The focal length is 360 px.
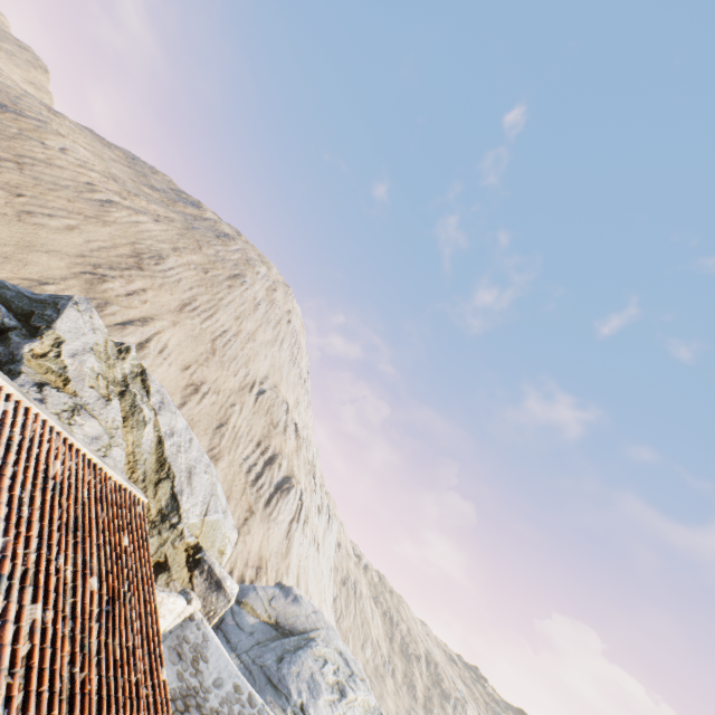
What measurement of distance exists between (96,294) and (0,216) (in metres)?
8.61

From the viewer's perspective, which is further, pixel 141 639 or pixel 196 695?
pixel 196 695

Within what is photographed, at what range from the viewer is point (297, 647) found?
50.1 ft

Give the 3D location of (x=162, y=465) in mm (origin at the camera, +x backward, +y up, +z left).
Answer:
(-15000, -4523, 8180)

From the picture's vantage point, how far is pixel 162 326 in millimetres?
38969

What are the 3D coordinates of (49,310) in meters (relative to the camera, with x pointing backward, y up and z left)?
(-14.52, 1.93, 12.50)

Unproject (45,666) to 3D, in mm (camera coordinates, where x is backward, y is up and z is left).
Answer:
(-4105, -3547, 3586)

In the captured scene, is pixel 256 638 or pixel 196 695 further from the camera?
pixel 256 638

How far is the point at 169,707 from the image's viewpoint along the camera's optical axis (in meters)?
5.97

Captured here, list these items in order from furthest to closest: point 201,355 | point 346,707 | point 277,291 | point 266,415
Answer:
1. point 277,291
2. point 266,415
3. point 201,355
4. point 346,707

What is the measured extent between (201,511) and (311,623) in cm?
848

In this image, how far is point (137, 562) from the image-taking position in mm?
7109

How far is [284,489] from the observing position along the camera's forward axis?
4241 cm

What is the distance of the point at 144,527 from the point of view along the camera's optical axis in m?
8.11

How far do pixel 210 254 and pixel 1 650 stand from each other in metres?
63.0

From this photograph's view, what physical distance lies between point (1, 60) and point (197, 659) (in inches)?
4165

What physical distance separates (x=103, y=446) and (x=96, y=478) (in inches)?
258

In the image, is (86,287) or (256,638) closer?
(256,638)

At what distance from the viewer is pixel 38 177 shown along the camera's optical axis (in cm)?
3644

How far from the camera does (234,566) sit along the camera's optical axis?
29.8m

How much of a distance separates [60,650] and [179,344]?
39937 millimetres

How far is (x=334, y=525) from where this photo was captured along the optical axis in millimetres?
79375

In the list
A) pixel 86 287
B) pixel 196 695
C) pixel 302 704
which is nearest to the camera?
pixel 196 695
